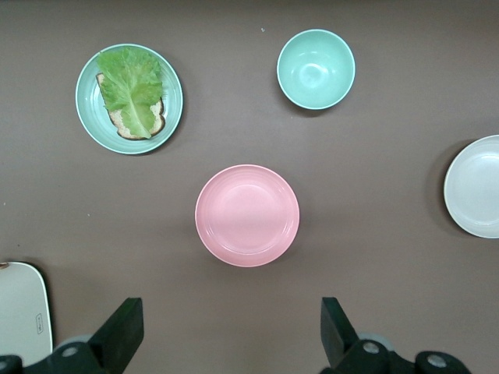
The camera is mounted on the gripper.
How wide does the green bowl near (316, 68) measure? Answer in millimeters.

136 mm

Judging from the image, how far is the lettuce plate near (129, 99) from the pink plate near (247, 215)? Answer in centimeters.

Just about 31 cm.

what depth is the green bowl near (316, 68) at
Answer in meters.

Roughly 0.56 m from the viewpoint.

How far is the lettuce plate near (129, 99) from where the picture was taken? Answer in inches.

22 in.

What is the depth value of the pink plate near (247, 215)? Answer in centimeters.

Depth: 60 cm.

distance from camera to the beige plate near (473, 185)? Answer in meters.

I'd say 0.58 m.

